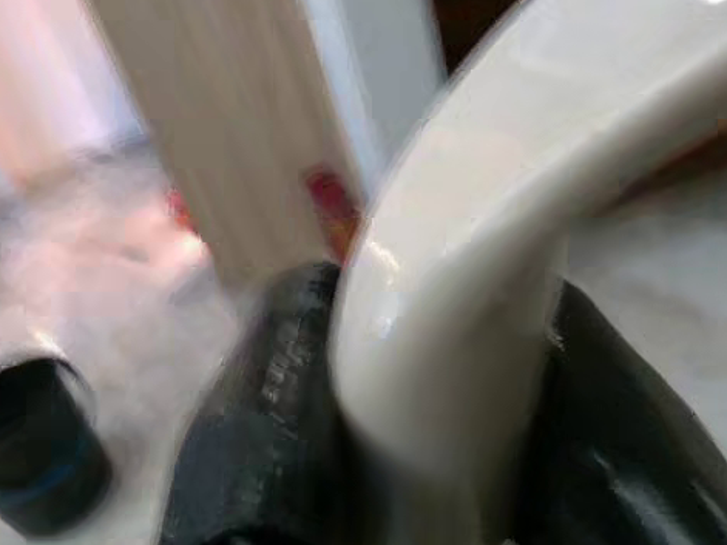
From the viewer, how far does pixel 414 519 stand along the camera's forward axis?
0.065m

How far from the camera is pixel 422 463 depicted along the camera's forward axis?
0.200 ft

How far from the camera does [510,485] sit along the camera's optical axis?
6.6cm

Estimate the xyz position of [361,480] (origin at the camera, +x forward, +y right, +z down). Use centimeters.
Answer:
(6.3, 0.0, 2.1)

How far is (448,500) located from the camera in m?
0.064

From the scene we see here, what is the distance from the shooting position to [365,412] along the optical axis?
6.0 cm

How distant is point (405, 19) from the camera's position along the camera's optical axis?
1.016 meters

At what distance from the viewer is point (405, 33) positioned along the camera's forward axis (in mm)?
1025

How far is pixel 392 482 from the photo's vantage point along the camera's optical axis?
62 millimetres

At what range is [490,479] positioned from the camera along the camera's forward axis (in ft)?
0.210
